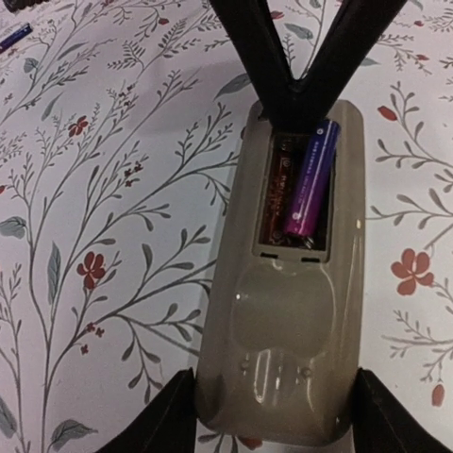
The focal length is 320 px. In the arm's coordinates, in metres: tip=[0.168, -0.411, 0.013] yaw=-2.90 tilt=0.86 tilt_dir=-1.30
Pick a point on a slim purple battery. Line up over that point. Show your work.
Slim purple battery: at (306, 203)
Where the gripper would land: (274, 385)
Gap right in the picture ≈ 0.010 m
Gap up in the picture ≈ 0.057 m
Picture right, in the arm's axes = (cos(yaw), sin(yaw)) = (cos(-2.90), sin(-2.90)) = (-0.971, -0.239)
Picture up, in the arm's axes = (-sin(yaw), cos(yaw)) = (0.239, -0.971)
Move = gap right · picture right + gap up · picture up = 0.010 · (-0.971, -0.239) + 0.057 · (0.239, -0.971) = (0.004, -0.058) m
Goal = tip + move = (0.168, -0.411) + (0.004, -0.058) = (0.172, -0.469) m
Distance to move = √(0.004² + (-0.058)²) = 0.058 m
Lined up to begin with (within 0.02 m)? 0.058 ≥ 0.02, so no
